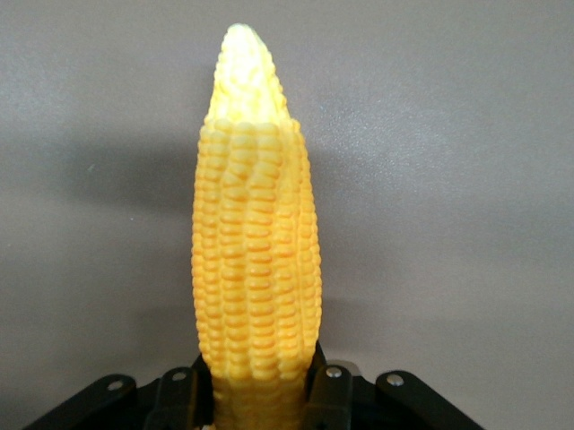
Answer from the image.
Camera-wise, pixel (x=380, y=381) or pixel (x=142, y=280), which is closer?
pixel (x=380, y=381)
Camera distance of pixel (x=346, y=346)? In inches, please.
7.0
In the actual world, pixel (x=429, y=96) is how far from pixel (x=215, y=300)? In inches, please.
5.1
